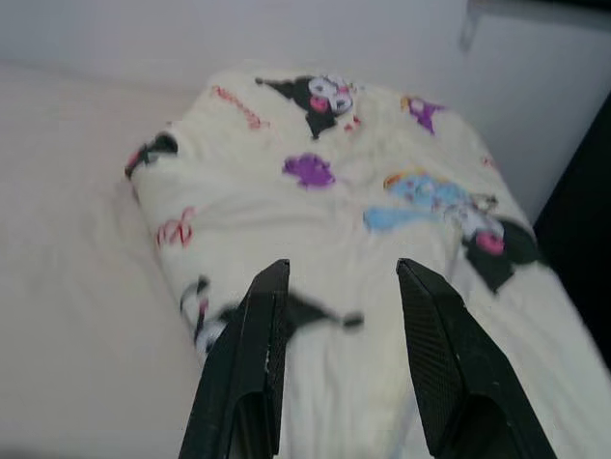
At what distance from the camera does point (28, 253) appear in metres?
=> about 0.464 meters
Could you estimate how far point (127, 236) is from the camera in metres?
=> about 0.508 meters
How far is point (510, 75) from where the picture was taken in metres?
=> about 0.901 meters
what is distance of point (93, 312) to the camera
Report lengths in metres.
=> about 0.412 meters
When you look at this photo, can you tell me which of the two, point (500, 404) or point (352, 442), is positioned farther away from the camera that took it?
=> point (352, 442)
